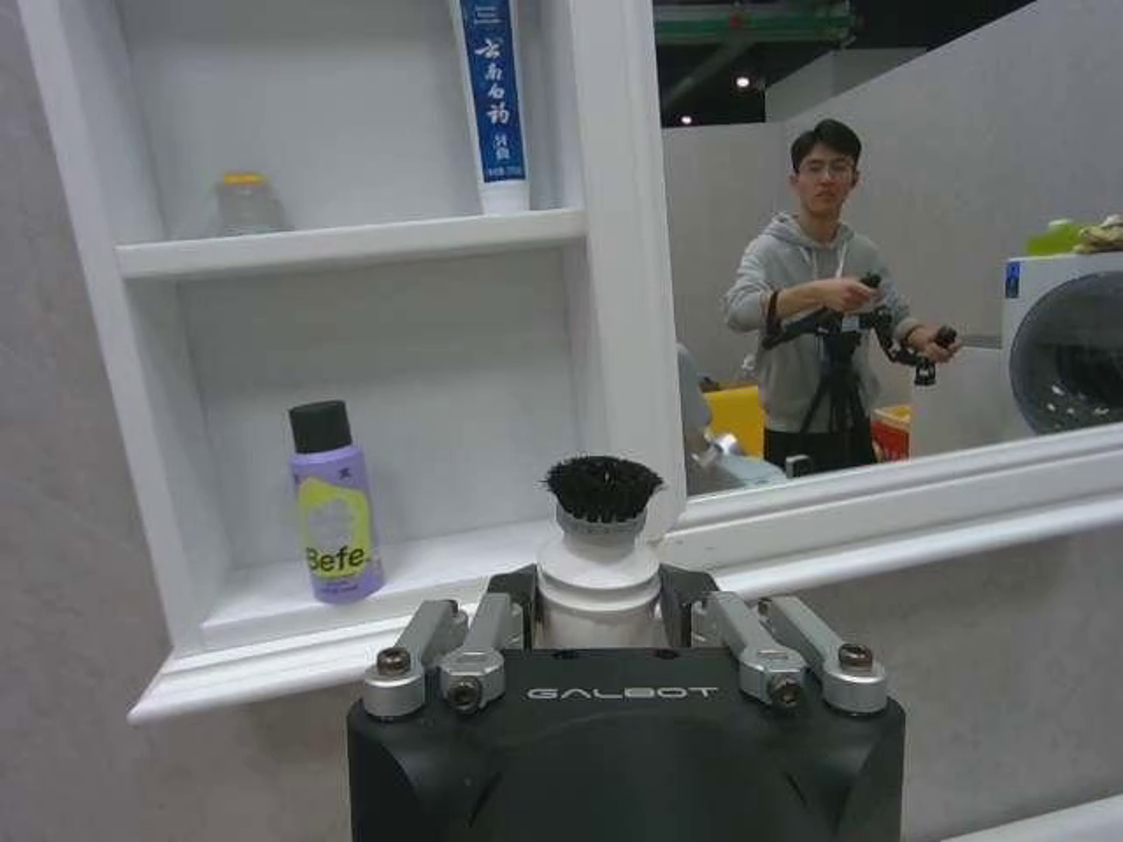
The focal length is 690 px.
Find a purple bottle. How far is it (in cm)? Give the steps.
Position in the image: (329, 465)
Endpoints: (318, 402), (349, 600)
Size in the image = sqrt((349 - 318)**2 + (600 - 402)**2) = 200 px
Actual size ~ 11.3 cm
Depth = focal length * actual size / size in the image = 690 * 11.3 / 200 = 39.0 cm
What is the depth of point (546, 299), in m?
0.462
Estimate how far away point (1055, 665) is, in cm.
62.3
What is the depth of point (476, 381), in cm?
46.3
